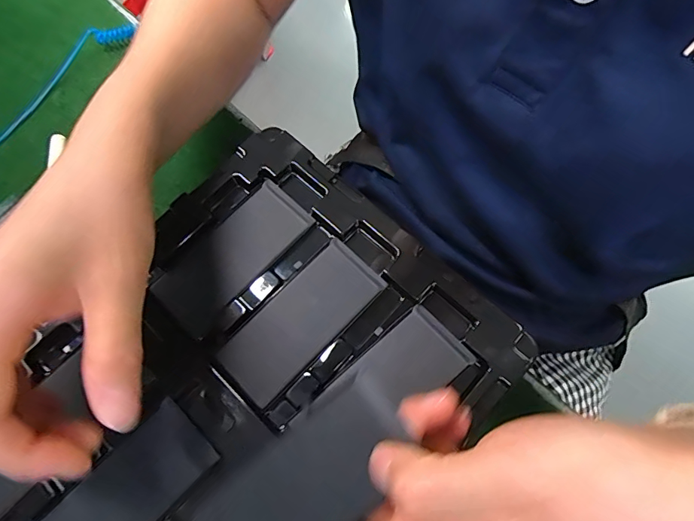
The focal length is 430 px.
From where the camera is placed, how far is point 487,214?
28.3cm

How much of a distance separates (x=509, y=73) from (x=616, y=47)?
4.3 centimetres

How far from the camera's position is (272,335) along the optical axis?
0.247 meters

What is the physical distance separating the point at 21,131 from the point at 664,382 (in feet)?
2.738

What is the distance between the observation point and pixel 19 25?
16.12 inches

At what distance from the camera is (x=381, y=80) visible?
0.947ft

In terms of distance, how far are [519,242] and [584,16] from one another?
0.477 ft

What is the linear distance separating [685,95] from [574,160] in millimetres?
48

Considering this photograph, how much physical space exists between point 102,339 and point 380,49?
0.223m

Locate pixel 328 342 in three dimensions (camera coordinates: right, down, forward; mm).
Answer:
(-10, 46, 245)

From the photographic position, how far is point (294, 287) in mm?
254

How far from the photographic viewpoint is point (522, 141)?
0.713 ft

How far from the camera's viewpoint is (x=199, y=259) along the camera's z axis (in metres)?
0.259

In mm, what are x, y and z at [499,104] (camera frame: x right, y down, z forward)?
(75, -77, 211)

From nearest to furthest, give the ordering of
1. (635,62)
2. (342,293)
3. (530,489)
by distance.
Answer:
(530,489) → (635,62) → (342,293)

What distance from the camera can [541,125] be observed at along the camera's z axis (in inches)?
8.12

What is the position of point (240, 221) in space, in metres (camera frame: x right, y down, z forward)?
(-0.067, -0.024, 0.271)

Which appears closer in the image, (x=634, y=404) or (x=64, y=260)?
(x=64, y=260)

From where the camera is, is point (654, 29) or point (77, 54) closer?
point (654, 29)

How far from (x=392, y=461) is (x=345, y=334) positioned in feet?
0.335

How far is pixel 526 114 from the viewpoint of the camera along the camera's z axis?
207 mm

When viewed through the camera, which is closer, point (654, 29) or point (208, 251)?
point (654, 29)

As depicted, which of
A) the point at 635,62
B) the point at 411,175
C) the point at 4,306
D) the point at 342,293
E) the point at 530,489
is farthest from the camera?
the point at 411,175
